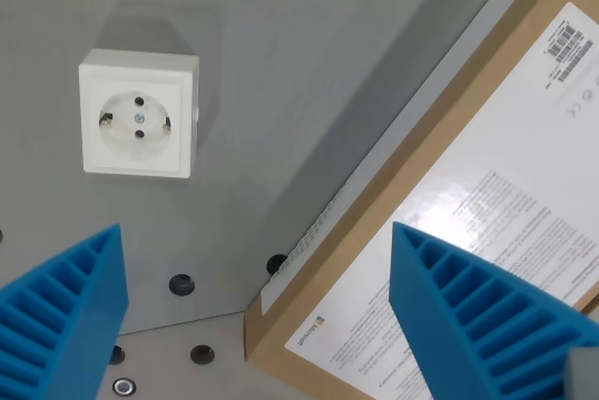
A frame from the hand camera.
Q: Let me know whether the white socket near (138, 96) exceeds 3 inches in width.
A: no
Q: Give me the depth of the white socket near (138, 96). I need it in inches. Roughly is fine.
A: approx. 15 inches
